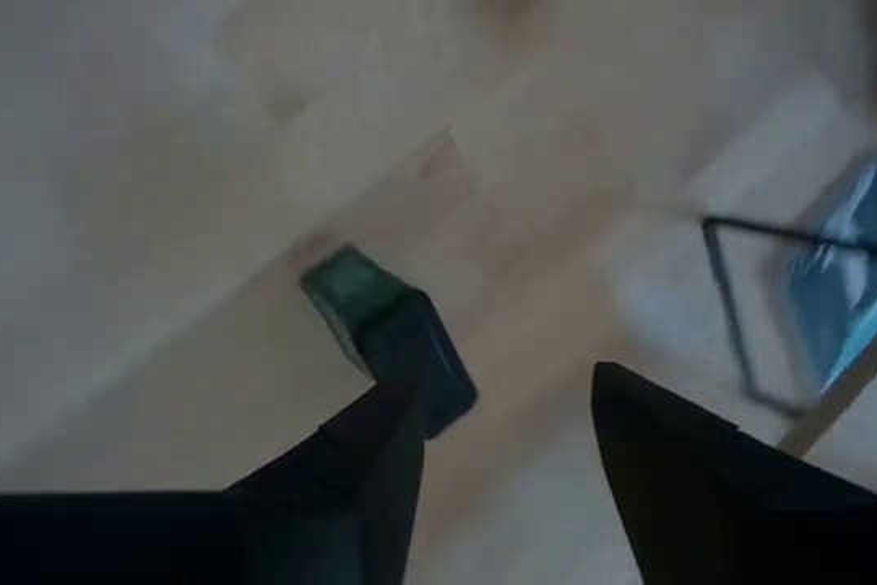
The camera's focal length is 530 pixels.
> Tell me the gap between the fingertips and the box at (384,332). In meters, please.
Distance from the fingertips to the box at (384,332): 0.081 m.
